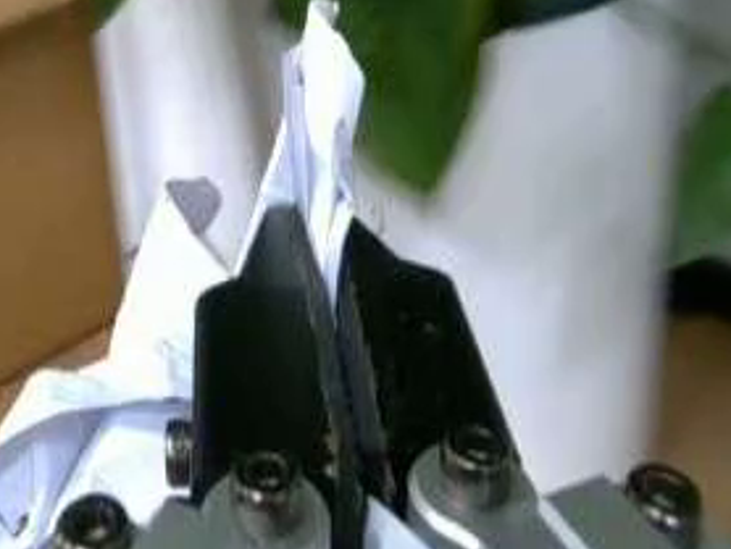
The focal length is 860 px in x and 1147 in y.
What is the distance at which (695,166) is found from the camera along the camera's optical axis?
0.548 m

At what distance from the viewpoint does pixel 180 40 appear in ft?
3.299

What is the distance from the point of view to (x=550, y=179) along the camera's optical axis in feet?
2.285

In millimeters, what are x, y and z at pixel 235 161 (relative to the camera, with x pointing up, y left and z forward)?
(106, 164, 1035)

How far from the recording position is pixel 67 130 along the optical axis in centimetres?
115.1

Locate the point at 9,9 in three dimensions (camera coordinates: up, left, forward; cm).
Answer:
(25.4, 45.2, 100.4)

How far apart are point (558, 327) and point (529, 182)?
0.110 m

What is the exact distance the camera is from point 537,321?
2.440 ft

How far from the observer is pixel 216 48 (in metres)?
0.986

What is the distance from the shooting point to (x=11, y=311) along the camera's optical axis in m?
1.164

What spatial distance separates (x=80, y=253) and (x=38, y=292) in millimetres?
76

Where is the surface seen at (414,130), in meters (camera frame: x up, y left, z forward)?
(0.073, -0.030, 0.575)

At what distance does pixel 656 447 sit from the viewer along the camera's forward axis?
96.9 centimetres

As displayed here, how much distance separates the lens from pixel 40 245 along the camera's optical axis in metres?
1.170
